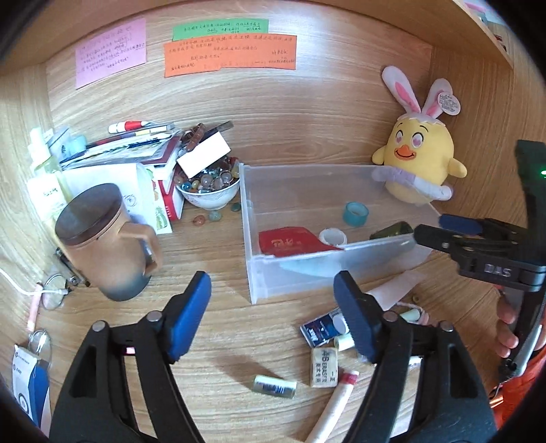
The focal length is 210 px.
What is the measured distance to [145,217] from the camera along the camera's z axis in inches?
8.73

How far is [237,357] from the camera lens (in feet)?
0.542

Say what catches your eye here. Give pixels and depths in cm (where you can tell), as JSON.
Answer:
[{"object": "eraser", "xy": [324, 368], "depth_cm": 14.9}, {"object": "white tube", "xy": [338, 405]}, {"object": "red packet", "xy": [286, 240], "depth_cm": 20.5}, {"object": "battery", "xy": [274, 386], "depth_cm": 12.8}, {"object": "dark green roll", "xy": [392, 230], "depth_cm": 23.6}, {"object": "blue tape roll", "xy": [355, 213], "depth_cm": 30.7}]

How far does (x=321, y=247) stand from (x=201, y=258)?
0.158m

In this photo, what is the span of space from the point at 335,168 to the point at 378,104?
0.654 feet

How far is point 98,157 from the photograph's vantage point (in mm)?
184

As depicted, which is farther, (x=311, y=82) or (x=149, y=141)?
(x=311, y=82)

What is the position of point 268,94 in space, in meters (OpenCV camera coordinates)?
(-0.008, -0.205, 0.299)

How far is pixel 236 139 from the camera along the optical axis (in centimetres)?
33.8

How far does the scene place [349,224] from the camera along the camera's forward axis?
1.001 ft

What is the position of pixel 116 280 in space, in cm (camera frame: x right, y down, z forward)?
(-16.5, 6.4, 16.9)

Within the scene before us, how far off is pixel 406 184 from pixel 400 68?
0.251 metres

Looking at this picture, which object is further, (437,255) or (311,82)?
(311,82)

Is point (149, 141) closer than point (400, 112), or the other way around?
point (149, 141)

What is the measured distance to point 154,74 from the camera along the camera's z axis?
0.748ft

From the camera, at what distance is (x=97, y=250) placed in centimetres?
14.0

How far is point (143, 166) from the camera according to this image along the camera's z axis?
0.658ft

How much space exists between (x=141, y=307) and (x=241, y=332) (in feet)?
0.398
